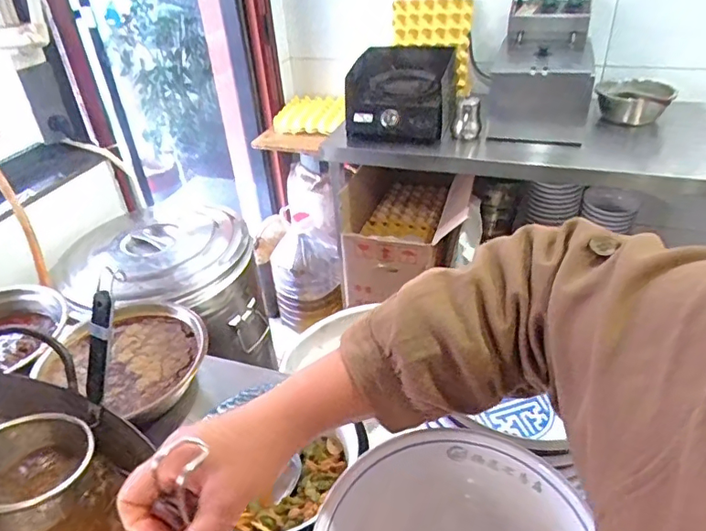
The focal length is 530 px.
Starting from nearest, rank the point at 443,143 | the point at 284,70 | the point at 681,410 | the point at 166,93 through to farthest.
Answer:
the point at 681,410, the point at 443,143, the point at 284,70, the point at 166,93

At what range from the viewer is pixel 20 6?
113.2cm

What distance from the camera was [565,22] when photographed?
206.4 cm

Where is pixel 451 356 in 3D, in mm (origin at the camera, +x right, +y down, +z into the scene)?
(66, 61, 356)

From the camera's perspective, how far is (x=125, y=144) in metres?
2.334

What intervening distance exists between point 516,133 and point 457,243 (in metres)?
0.471

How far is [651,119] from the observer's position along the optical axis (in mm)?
1913

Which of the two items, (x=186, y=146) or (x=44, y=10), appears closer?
(x=44, y=10)

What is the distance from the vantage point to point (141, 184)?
8.285 feet

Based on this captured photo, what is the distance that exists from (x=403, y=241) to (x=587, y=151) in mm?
639

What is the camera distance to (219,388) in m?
0.808

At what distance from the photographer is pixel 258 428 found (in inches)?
13.86

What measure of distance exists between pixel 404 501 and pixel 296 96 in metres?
1.843

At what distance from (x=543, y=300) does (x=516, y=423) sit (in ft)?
0.730

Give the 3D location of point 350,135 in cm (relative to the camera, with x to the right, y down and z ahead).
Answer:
(-0.7, -40.4, 165.7)

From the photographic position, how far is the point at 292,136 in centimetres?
190.4

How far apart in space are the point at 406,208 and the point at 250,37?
84.2 centimetres

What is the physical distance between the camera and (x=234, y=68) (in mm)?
1905

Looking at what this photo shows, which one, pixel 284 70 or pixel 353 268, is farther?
pixel 284 70

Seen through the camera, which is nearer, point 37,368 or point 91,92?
point 37,368

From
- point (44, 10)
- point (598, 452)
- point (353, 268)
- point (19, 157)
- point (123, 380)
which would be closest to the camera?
point (598, 452)

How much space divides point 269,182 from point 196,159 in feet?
1.607

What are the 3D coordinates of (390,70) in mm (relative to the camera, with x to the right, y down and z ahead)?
(120, -633, 1720)
